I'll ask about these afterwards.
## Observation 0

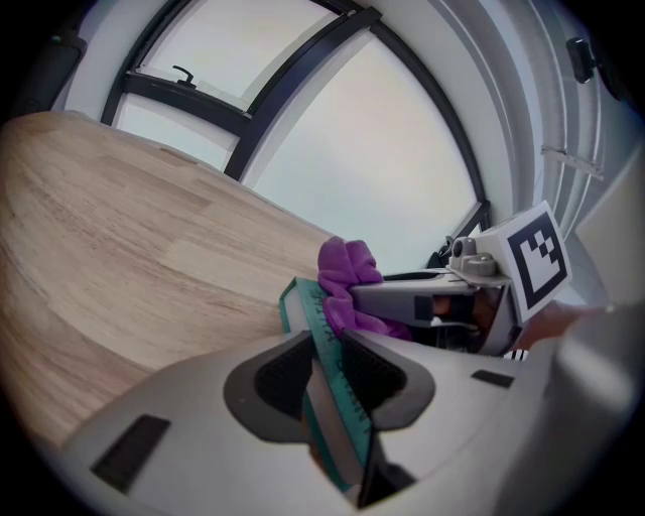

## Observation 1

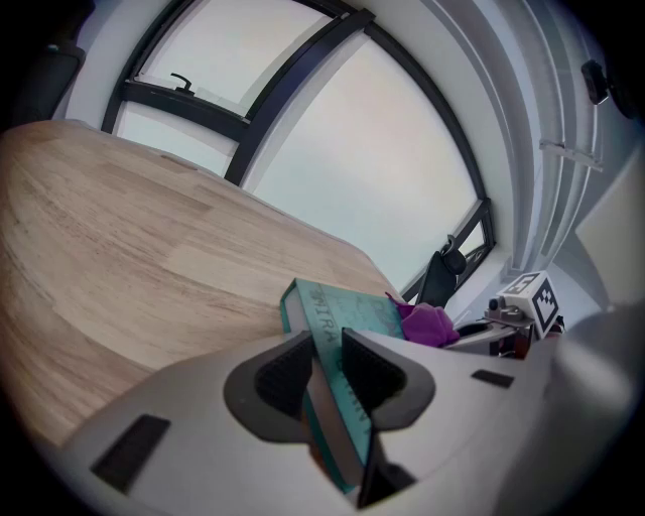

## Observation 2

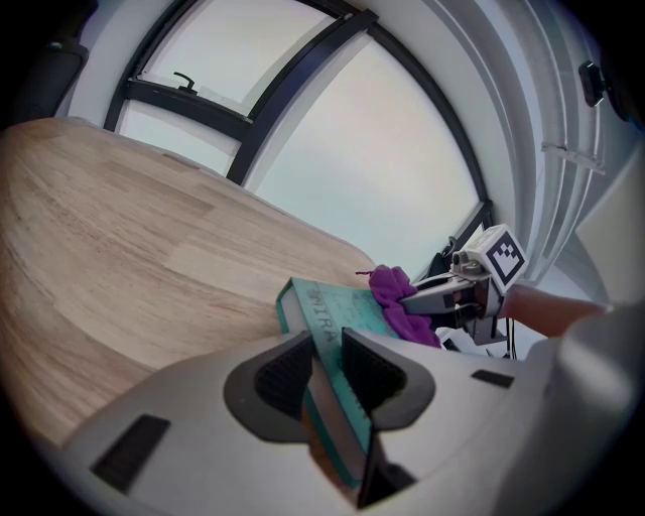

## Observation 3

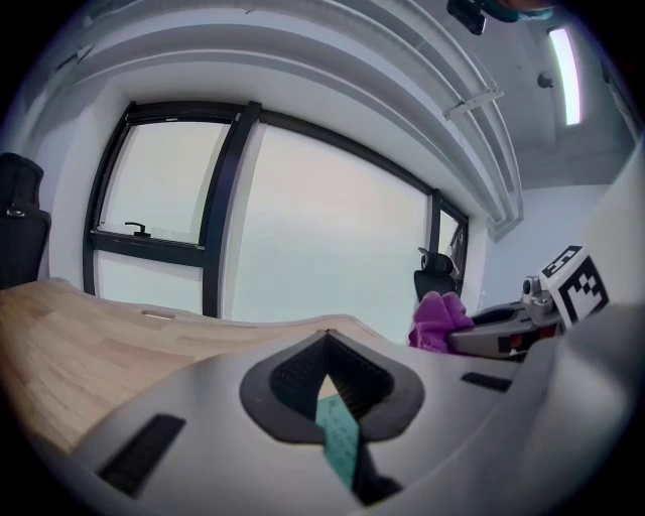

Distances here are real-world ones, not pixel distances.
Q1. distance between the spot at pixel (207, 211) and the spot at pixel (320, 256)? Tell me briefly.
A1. Looks like 624 millimetres.

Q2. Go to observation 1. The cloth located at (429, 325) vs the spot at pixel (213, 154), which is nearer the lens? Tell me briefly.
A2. It looks like the cloth located at (429, 325) is nearer.

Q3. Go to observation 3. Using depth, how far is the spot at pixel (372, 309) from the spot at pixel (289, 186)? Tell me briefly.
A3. About 971 millimetres apart.

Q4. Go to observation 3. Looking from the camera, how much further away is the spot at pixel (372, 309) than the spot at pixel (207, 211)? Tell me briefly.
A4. About 453 millimetres.

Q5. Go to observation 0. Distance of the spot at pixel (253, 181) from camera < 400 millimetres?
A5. No.

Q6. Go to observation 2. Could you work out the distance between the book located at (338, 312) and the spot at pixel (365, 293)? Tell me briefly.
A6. Approximately 69 millimetres.

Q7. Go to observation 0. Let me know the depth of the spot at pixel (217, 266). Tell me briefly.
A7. Looks like 134 millimetres.

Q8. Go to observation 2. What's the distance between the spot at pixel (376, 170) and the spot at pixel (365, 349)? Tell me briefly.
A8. Around 857 millimetres.

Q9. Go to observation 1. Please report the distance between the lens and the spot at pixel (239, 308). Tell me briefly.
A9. The camera is 119 millimetres from the spot at pixel (239, 308).

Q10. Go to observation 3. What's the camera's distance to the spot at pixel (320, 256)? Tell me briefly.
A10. Looks like 869 millimetres.

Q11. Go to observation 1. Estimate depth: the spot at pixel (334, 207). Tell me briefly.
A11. It's 802 millimetres away.

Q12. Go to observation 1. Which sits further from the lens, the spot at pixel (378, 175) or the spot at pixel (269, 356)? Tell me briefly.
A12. That would be the spot at pixel (378, 175).

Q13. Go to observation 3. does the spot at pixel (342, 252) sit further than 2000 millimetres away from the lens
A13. No.

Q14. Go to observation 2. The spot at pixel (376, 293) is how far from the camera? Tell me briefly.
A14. It's 198 millimetres away.

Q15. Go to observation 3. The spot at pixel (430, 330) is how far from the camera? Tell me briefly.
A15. The spot at pixel (430, 330) sits about 148 millimetres away.

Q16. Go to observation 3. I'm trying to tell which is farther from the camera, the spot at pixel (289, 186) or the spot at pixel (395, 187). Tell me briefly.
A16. The spot at pixel (395, 187).

